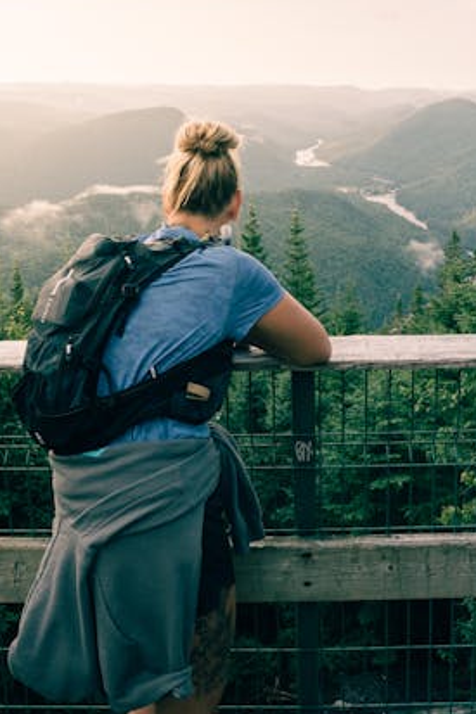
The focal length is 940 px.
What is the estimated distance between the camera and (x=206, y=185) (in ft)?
8.25

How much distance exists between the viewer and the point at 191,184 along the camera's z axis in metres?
2.51

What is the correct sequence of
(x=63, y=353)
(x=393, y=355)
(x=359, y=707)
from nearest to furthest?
1. (x=63, y=353)
2. (x=393, y=355)
3. (x=359, y=707)

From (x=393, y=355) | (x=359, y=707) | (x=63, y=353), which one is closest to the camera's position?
(x=63, y=353)

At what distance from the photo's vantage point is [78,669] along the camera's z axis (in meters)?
2.55

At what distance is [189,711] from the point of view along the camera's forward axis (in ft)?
8.60

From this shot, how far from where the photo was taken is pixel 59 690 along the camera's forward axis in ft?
8.43

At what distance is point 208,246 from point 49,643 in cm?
114

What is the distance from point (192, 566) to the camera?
8.02ft

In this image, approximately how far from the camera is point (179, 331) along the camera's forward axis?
92.5 inches

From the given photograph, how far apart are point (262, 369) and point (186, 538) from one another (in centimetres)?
59

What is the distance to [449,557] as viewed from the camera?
297 centimetres

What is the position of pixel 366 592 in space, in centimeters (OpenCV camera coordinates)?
(41, 75, 302)

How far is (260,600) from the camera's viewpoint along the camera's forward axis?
10.00ft

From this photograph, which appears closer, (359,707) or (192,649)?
(192,649)

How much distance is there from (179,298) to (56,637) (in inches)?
38.5

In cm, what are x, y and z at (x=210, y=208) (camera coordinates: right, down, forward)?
(-7, -40, 254)

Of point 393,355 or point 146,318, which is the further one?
point 393,355

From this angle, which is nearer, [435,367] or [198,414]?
[198,414]

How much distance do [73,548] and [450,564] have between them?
1.21m

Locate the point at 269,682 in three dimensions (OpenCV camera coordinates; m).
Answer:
(0.67, 6.80, 19.97)

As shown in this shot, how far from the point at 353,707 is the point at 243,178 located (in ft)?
6.67

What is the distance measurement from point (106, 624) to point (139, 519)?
0.98ft
